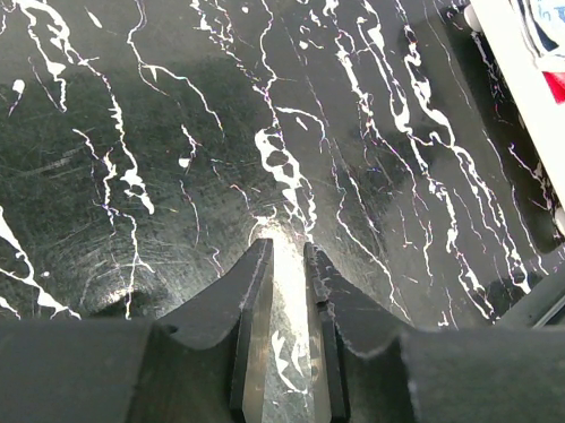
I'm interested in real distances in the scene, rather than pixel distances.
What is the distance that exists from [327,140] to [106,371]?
0.949ft

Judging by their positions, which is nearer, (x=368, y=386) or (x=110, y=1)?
(x=368, y=386)

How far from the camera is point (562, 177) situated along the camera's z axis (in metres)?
0.400

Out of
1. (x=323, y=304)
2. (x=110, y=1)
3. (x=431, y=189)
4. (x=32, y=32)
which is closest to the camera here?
(x=323, y=304)

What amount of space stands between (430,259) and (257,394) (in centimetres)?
26.4

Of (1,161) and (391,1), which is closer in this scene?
(1,161)

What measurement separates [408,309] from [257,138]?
15.9cm

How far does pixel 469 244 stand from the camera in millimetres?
360

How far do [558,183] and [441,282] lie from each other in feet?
0.576

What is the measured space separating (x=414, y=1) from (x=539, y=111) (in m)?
0.155

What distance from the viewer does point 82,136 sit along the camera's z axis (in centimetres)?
23.1

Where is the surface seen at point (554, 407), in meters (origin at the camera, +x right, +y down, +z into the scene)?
(0.019, 0.014, 0.031)

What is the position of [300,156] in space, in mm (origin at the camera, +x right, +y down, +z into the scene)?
(12, -37, 297)

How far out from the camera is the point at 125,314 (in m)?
0.222

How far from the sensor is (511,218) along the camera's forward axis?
0.396 m

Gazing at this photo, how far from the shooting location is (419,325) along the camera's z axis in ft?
1.026

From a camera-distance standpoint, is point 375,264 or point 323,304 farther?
point 375,264

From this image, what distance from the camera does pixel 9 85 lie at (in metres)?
0.220

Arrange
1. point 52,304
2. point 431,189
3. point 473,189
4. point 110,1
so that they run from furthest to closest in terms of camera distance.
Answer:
point 473,189 > point 431,189 > point 110,1 > point 52,304

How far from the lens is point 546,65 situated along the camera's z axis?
1.249 ft

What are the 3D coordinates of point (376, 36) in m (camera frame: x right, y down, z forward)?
(0.079, -0.148, 0.365)

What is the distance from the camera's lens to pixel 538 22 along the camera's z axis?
0.376 metres

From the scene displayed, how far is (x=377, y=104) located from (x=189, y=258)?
7.71 inches
